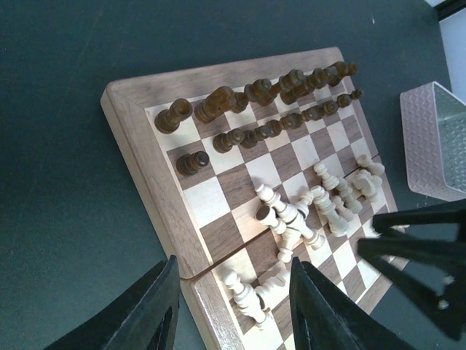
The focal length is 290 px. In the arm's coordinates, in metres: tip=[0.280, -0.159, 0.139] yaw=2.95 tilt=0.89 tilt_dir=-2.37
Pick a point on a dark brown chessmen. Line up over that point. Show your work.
Dark brown chessmen: pixel (167, 120)
Where the gripper would land: (129, 260)
Offset right in the image: about 0.005 m
Offset up in the image: about 0.092 m
Image right, in the arm's axes = (cos(yaw), sin(yaw)) = (cos(2.95), sin(2.95)) = (-0.982, 0.190)
Image up, in the arm's axes = (-sin(yaw), cos(yaw)) = (-0.190, -0.982)
Move = offset right * image right + offset up * image up = 0.005 * (-0.982, 0.190) + 0.092 * (-0.190, -0.982) = (-0.022, -0.089) m
New position = tip + move = (0.280, -0.159) + (-0.022, -0.089) = (0.258, -0.248) m
Length of the move = sqrt((-0.022)^2 + (-0.089)^2) = 0.092 m
Lined up before moving (within 0.02 m)? 0.092 >= 0.02, so no
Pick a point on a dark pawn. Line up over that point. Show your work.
Dark pawn: pixel (190, 164)
Where the gripper would land: (129, 260)
Offset right in the image: about 0.022 m
Offset up in the image: about 0.063 m
Image right, in the arm's axes = (cos(yaw), sin(yaw)) = (cos(2.95), sin(2.95)) = (-0.982, 0.190)
Image up, in the arm's axes = (-sin(yaw), cos(yaw)) = (-0.190, -0.982)
Move = offset right * image right + offset up * image up = 0.022 * (-0.982, 0.190) + 0.063 * (-0.190, -0.982) = (-0.034, -0.058) m
New position = tip + move = (0.280, -0.159) + (-0.034, -0.058) = (0.246, -0.217) m
Length of the move = sqrt((-0.034)^2 + (-0.058)^2) = 0.067 m
Lined up before moving (within 0.02 m)? 0.067 >= 0.02, so no
